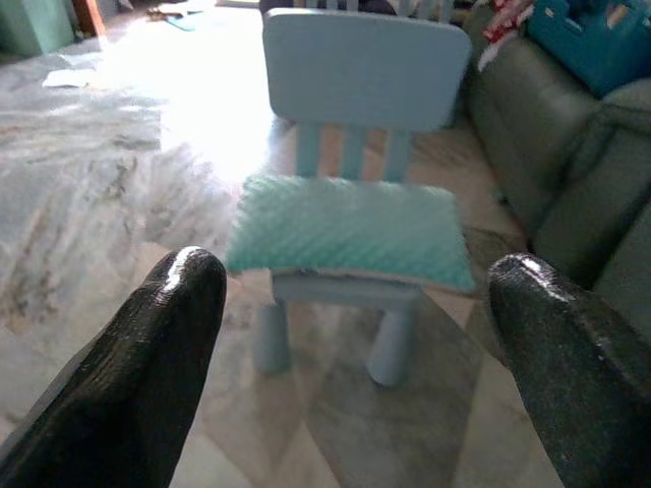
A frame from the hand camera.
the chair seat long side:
41 cm
